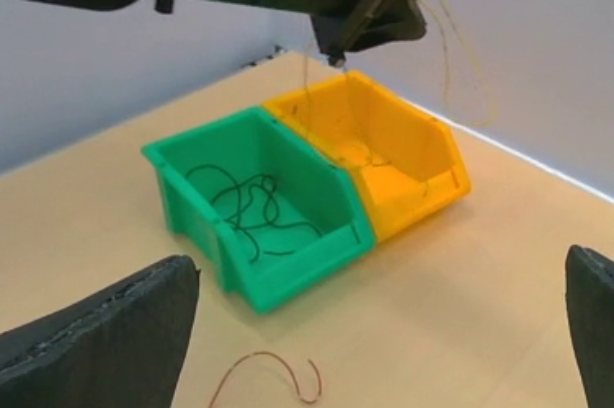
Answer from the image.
On the image's horizontal axis, does the green plastic bin at pixel 270,211 fall left or right of the yellow bin at pixel 400,155?
left
Is the 10 cm finger gap wide enough to fit the green plastic bin at pixel 270,211? Write 1 for yes and 0 for no.
0
